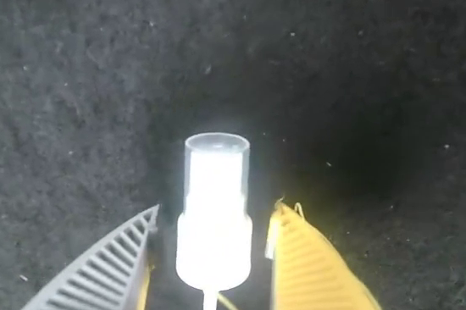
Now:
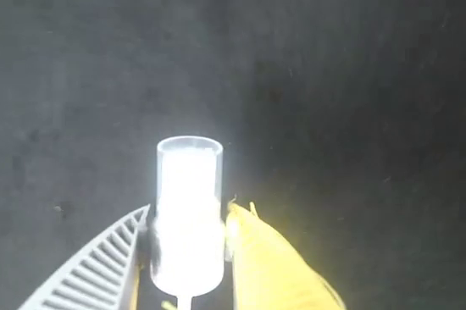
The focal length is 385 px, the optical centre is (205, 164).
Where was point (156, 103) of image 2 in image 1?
[107, 111]
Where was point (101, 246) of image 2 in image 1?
on the gripper
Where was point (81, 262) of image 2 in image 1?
on the gripper
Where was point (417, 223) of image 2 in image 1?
out of view
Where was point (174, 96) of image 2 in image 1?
[129, 96]
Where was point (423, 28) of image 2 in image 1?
out of view
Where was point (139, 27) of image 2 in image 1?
[47, 10]
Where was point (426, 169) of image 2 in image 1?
out of view
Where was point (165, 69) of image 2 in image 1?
[105, 62]
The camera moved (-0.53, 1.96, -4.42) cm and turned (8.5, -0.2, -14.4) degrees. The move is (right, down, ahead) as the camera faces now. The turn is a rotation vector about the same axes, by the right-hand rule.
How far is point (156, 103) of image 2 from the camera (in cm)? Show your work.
Same point in image 1: (107, 111)
Lens distortion: small
Without the rotation = (107, 111) rotated by (-8.5, 0.2, 14.4) degrees = (119, 146)
Shift in y = 146 - 103 = 43 px
Pixels from centre = 146 - 164 = -18 px
Depth = (focal length * move down - pixels from centre * move ahead) / shift = (385 * 1.96 - (-18) * (-4.42)) / 43 = (754.6 - 79.56) / 43 = 675.04 / 43 = 15.7 cm
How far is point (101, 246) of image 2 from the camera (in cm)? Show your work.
Same point in image 1: it moves with the camera, so can't triangulate
Estimated depth ~ 10.6 cm
